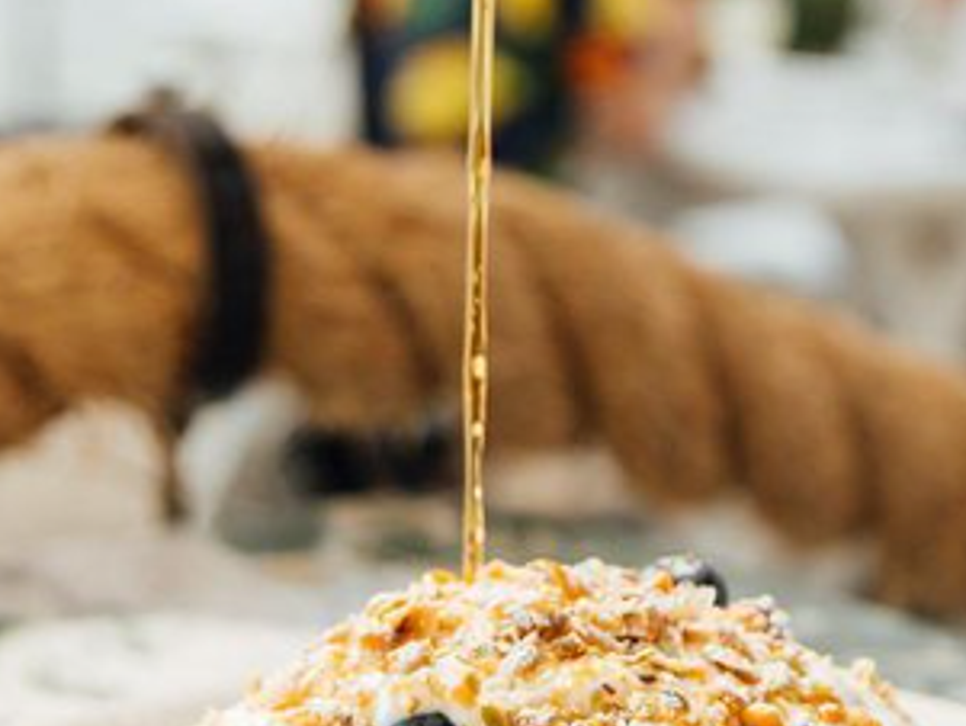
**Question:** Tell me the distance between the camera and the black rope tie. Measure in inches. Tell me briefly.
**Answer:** 38.6 inches, roughly.

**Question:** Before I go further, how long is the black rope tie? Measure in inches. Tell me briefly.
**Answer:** 2.9 inches.

